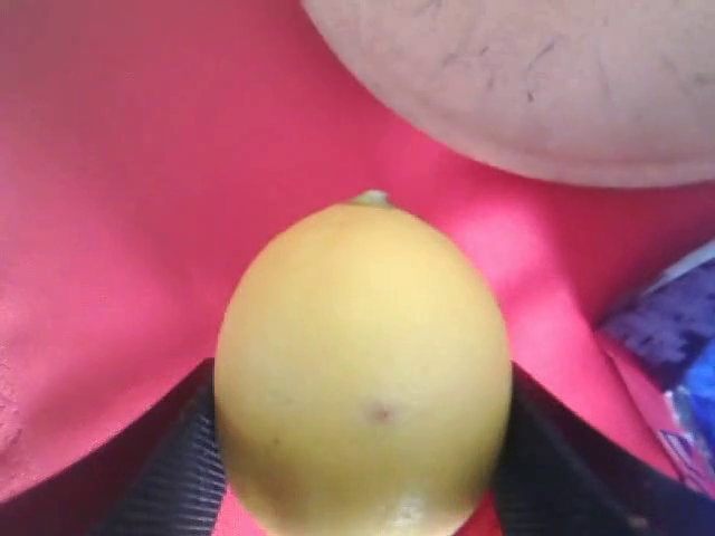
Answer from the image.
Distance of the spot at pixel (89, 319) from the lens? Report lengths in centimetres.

Roughly 14.3 cm.

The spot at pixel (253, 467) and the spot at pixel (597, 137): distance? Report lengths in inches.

Roughly 3.7 in.

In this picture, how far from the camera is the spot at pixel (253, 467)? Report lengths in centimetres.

Roughly 8.9 cm.

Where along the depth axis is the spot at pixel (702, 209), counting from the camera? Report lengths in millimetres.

Roughly 125 mm.

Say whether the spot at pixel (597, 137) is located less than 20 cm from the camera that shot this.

Yes.

